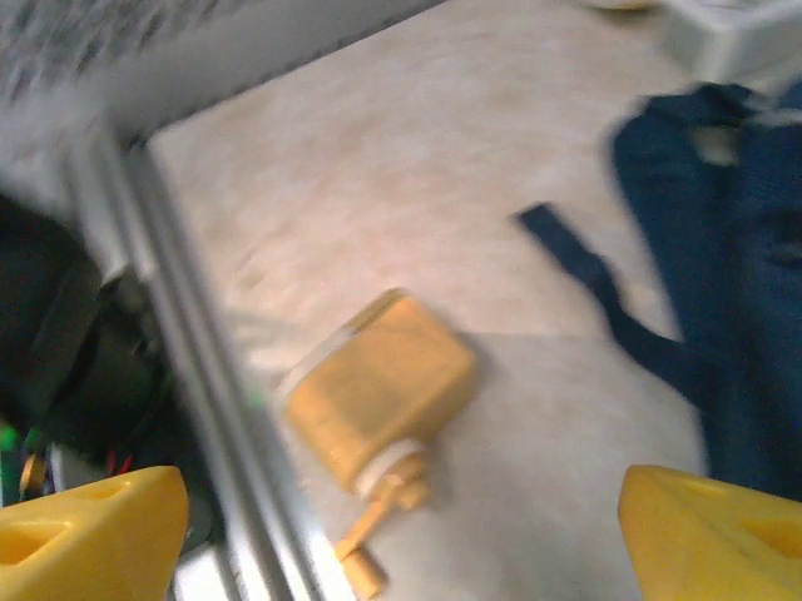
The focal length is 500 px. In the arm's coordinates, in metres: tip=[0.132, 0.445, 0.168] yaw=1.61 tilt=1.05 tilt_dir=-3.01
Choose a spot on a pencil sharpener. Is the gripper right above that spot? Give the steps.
Pencil sharpener: at (377, 395)
Going straight down, the gripper lands at: (459, 572)
Offset right in the picture ≈ -0.028 m
Offset up in the picture ≈ 0.067 m
Picture right, in the arm's axes = (cos(yaw), sin(yaw)) = (cos(1.61), sin(1.61)) = (-0.039, 0.999)
Picture up, in the arm's axes = (-sin(yaw), cos(yaw)) = (-0.999, -0.039)
Move = offset right × picture right + offset up × picture up = -0.028 × (-0.039, 0.999) + 0.067 × (-0.999, -0.039) = (-0.066, -0.031) m
Target = tip + move = (0.132, 0.445) + (-0.066, -0.031) = (0.066, 0.414) m
Distance to move = √((-0.066)² + (-0.031)²) = 0.073 m
Lined up (within 0.02 m)? 0.073 ≥ 0.02, so no
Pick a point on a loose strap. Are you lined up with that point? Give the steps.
Loose strap: at (589, 277)
Going straight down, the gripper lands at: (459, 572)
Offset right in the picture ≈ 0.086 m
Offset up in the picture ≈ 0.148 m
Picture right, in the arm's axes = (cos(yaw), sin(yaw)) = (cos(1.61), sin(1.61)) = (-0.039, 0.999)
Picture up, in the arm's axes = (-sin(yaw), cos(yaw)) = (-0.999, -0.039)
Move = offset right × picture right + offset up × picture up = 0.086 × (-0.039, 0.999) + 0.148 × (-0.999, -0.039) = (-0.151, 0.080) m
Target = tip + move = (0.132, 0.445) + (-0.151, 0.080) = (-0.019, 0.525) m
Distance to move = √((-0.151)² + 0.080²) = 0.171 m
Lined up (within 0.02 m)? 0.171 ≥ 0.02, so no
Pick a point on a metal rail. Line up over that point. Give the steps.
Metal rail: at (207, 377)
Going straight down, the gripper lands at: (459, 572)
Offset right in the picture ≈ -0.144 m
Offset up in the picture ≈ 0.109 m
Picture right, in the arm's axes = (cos(yaw), sin(yaw)) = (cos(1.61), sin(1.61)) = (-0.039, 0.999)
Picture up, in the arm's axes = (-sin(yaw), cos(yaw)) = (-0.999, -0.039)
Move = offset right × picture right + offset up × picture up = -0.144 × (-0.039, 0.999) + 0.109 × (-0.999, -0.039) = (-0.103, -0.148) m
Target = tip + move = (0.132, 0.445) + (-0.103, -0.148) = (0.029, 0.297) m
Distance to move = √((-0.103)² + (-0.148)²) = 0.180 m
Already lined up (within 0.02 m)? 0.180 ≥ 0.02, so no
